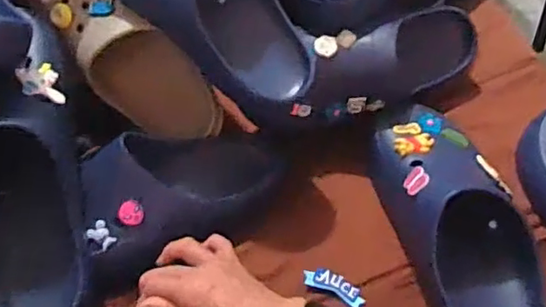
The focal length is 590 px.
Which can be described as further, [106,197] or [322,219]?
[322,219]

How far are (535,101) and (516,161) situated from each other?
3.58 inches

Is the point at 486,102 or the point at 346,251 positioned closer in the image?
the point at 346,251

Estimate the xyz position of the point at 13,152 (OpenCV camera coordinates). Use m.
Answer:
(-0.226, -0.001, 0.511)

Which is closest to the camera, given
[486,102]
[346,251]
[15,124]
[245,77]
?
[15,124]

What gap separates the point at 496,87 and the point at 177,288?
483 mm

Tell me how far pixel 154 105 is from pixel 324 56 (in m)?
0.226

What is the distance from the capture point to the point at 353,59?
2.017ft

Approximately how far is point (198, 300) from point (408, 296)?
229mm

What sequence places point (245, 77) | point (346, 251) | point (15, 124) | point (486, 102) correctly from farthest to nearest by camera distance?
1. point (486, 102)
2. point (346, 251)
3. point (245, 77)
4. point (15, 124)

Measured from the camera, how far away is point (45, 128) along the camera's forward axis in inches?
20.01

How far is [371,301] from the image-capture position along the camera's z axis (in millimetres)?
580

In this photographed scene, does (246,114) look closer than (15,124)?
No

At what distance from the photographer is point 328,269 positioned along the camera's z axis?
1.917 feet

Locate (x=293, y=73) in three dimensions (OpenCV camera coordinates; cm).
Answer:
(2.0, -7.8, 57.0)

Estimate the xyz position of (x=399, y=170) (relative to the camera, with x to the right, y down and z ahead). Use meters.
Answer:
(0.131, 0.017, 0.607)

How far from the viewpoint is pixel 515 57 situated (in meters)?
0.759

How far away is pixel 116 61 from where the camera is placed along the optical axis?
662 millimetres

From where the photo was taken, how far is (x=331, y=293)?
0.576 m

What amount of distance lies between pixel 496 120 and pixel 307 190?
0.263 metres

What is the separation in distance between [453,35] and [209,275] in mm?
437

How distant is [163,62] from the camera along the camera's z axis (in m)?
0.706

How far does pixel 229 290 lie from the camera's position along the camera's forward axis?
474 mm
